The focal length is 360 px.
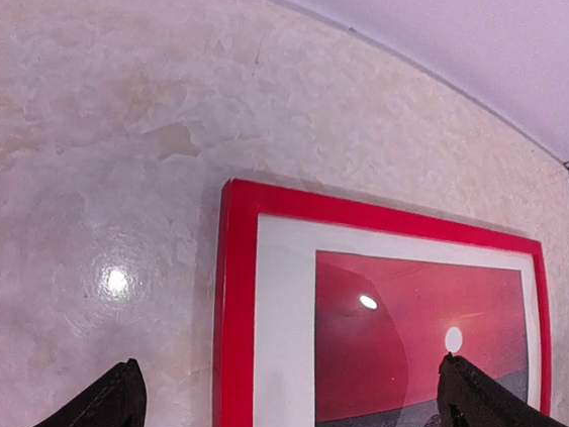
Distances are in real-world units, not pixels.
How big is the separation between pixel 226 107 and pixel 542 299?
0.450 m

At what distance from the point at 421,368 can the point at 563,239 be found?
0.454 metres

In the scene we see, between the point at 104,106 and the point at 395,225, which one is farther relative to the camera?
the point at 395,225

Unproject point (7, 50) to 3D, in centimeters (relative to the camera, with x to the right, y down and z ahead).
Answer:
(-21.4, -12.4, 19.6)

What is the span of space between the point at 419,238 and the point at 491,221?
156mm

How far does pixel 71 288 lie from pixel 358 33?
39.0 cm

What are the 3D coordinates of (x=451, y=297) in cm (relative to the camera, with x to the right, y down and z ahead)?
(15.6, 7.9, 30.4)

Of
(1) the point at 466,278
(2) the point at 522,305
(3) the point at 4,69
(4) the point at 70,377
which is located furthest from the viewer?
(2) the point at 522,305

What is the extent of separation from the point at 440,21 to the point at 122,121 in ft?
1.223

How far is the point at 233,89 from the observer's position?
0.276 m

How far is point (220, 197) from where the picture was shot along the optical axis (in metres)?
0.245

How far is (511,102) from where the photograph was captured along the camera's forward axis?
487 millimetres

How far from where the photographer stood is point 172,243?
0.221m

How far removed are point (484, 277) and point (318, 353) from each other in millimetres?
217

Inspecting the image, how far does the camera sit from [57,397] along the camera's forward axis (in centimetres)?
16.1

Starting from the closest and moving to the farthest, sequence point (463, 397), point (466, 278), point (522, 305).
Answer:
point (463, 397)
point (466, 278)
point (522, 305)

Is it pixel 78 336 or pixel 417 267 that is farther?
pixel 417 267

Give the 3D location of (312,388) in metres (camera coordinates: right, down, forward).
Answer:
(0.019, 0.119, 0.224)

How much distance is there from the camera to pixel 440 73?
0.440 m

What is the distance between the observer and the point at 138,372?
0.313 ft

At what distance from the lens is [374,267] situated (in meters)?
0.276

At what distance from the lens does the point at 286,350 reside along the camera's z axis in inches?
8.89

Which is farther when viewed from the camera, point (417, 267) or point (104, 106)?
point (417, 267)
